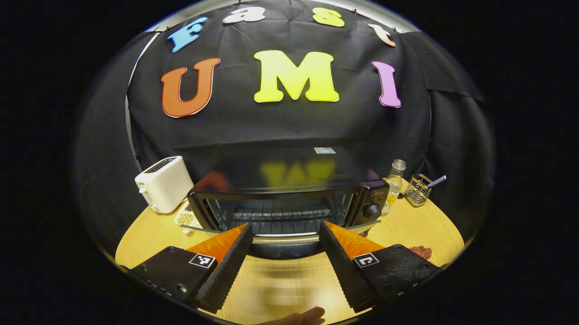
the point at (x=189, y=153) depth ... 51.3 cm
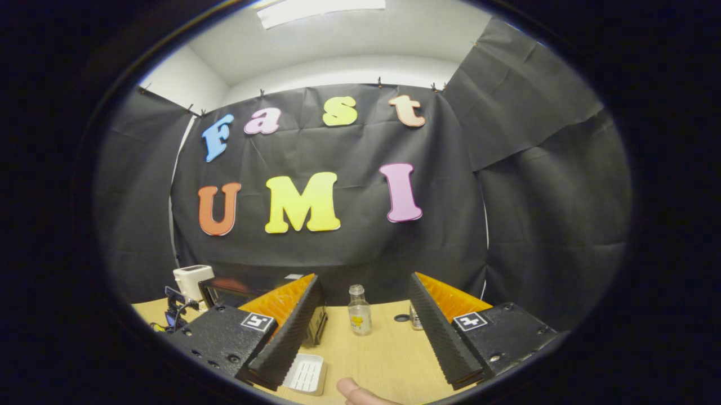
the point at (x=452, y=156) depth ... 82.5 cm
